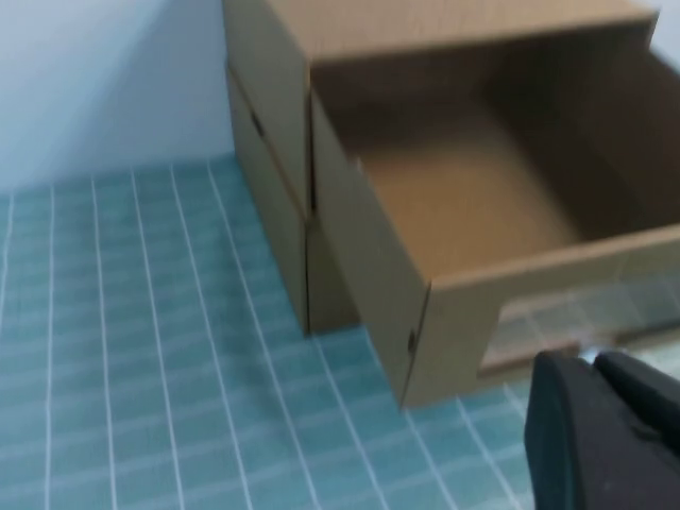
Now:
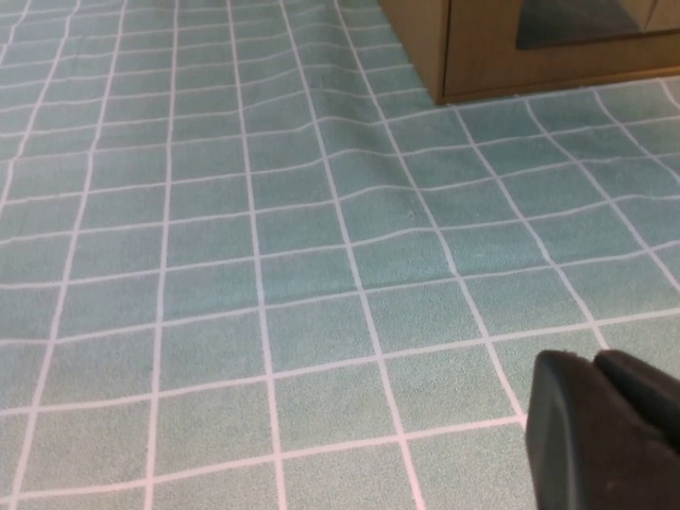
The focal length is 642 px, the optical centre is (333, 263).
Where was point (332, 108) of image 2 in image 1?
[229, 349]
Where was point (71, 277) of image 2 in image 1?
out of view
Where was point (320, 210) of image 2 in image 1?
[224, 458]
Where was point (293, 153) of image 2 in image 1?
[202, 399]
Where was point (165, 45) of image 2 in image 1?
[92, 279]
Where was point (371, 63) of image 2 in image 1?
[257, 296]
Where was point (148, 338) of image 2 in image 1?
out of view
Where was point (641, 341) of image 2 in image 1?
out of view
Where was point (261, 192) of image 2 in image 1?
[181, 443]
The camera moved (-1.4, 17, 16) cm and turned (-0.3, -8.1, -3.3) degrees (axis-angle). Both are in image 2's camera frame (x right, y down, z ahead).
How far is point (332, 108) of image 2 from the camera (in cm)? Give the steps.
Same point in image 1: (229, 349)
Lens distortion: small
Without the rotation = (229, 349) rotated by (0.3, 8.1, 3.3) degrees = (316, 341)
Parallax in y = 341 - 108 = 233 px
Pixels from centre = 341 - 263 = 78 px
Depth = (focal length · move down - pixels from centre · move ahead) / parallax = (642 · 17 - 78 · 16) / 233 = (10914 - 1248) / 233 = 9666 / 233 = 41.5 cm
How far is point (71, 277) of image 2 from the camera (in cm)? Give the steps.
Same point in image 1: out of view, so can't triangulate
Depth ≈ 31.0 cm
